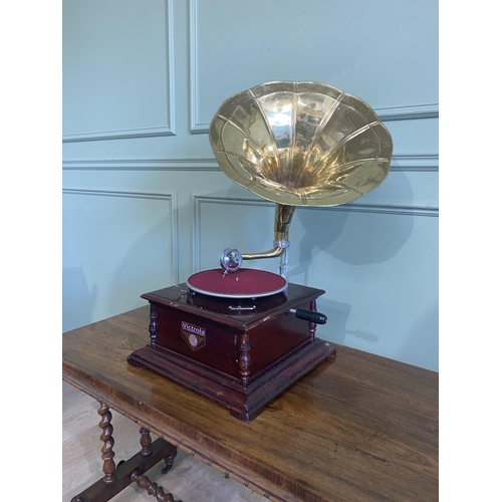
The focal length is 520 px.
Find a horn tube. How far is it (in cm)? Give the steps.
Pixel: (278, 239)
Opposite edges: (279, 273), (287, 206)
Span in pixels = √((287 - 279)² + (273 - 206)²) = 67 px
Real span ≈ 18.4 cm
Distance = focal length · real span / span in pixels = 520 · 18.4 / 67 = 142.8 cm
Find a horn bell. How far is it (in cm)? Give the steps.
Pixel: (301, 144)
Opposite edges: (211, 130), (390, 158)
Span in pixels = √((390 - 211)² + (158 - 130)²) = 181 px
Real span ≈ 50.1 cm
Distance = focal length · real span / span in pixels = 520 · 50.1 / 181 = 143.9 cm
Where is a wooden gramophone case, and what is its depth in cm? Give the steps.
Pixel: (232, 344)
Opposite edges: (136, 350), (334, 348)
Span in pixels = √((334 - 136)² + (350 - 348)²) = 198 px
Real span ≈ 47.1 cm
Distance = focal length · real span / span in pixels = 520 · 47.1 / 198 = 123.7 cm
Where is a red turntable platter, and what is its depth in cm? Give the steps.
Pixel: (237, 283)
Opposite edges: (187, 282), (286, 284)
Span in pixels = √((286 - 187)² + (284 - 282)²) = 99 px
Real span ≈ 25.0 cm
Distance = focal length · real span / span in pixels = 520 · 25.0 / 99 = 131.3 cm
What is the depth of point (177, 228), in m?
2.054
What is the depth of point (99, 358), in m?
1.362
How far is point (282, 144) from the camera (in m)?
1.491
